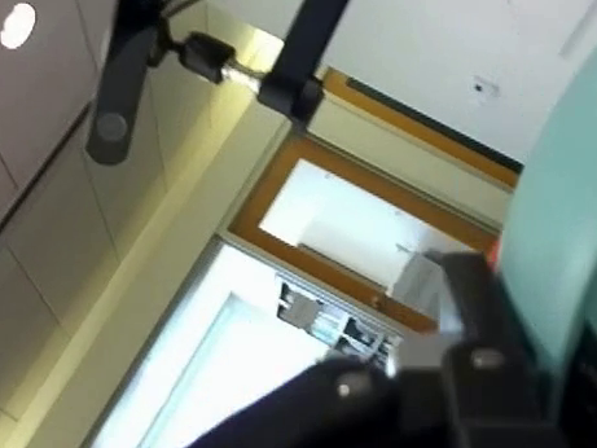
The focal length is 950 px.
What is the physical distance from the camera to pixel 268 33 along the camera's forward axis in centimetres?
451.9

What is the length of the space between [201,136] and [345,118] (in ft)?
2.822

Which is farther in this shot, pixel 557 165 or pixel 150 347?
pixel 150 347

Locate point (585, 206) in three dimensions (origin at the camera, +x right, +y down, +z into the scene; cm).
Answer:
(3.9, -0.2, 12.9)

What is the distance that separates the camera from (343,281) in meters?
6.217

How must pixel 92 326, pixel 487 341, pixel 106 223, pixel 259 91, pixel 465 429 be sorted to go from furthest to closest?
pixel 92 326, pixel 106 223, pixel 259 91, pixel 487 341, pixel 465 429

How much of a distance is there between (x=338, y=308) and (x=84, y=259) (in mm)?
1884

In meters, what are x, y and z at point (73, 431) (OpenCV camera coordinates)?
(-1.279, 1.183, 5.461)

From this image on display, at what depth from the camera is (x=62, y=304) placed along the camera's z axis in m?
5.118

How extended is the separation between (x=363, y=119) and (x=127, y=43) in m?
4.983

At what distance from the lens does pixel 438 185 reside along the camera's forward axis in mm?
5637

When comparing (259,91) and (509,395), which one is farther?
(259,91)

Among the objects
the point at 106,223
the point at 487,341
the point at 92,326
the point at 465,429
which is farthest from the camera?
the point at 92,326

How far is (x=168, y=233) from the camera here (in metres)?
5.746

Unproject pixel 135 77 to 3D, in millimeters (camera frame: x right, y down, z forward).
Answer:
(-105, -95, 618)

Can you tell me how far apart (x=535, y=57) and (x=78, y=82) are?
5.892 ft

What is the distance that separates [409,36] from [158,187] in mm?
2037

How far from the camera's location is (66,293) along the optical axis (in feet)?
16.588

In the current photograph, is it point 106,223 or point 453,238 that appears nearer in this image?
point 106,223

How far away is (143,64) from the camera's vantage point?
2.028ft

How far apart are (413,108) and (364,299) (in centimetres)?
199.2

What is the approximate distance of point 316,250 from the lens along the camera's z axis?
6223 millimetres

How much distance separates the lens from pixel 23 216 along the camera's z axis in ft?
13.371
